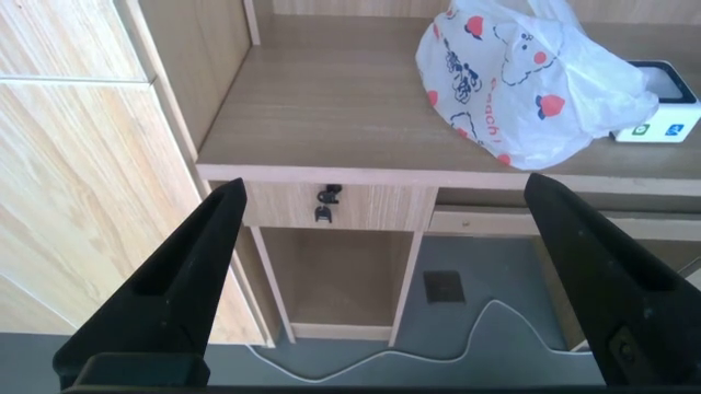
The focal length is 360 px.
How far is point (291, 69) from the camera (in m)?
0.606
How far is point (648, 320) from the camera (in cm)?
7.3
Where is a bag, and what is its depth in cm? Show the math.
Pixel: (531, 91)
Edges: (474, 141), (580, 27)
Size in the image = sqrt((580 - 474)**2 + (141 - 27)**2) = 156 px
Real size ~ 16.4 cm
Depth = focal length * real size / size in the image = 360 * 16.4 / 156 = 37.8 cm
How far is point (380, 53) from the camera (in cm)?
64.5
